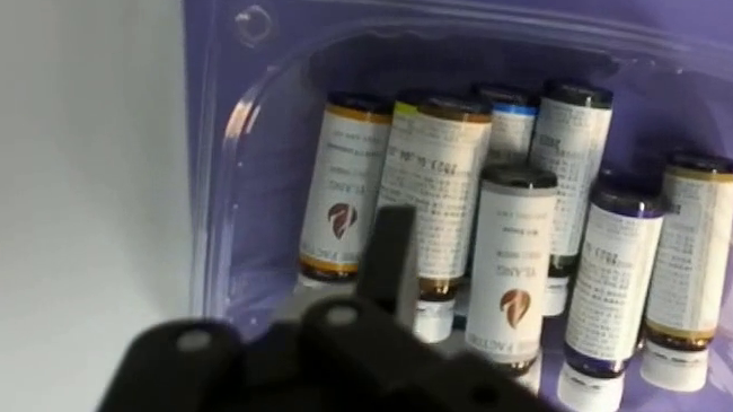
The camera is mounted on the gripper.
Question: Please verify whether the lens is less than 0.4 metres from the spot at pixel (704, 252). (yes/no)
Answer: Yes

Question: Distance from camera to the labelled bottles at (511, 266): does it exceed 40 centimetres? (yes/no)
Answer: No

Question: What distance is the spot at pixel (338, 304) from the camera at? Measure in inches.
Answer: 4.8 inches

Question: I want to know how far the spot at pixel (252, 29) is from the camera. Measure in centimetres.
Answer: 30.6 centimetres

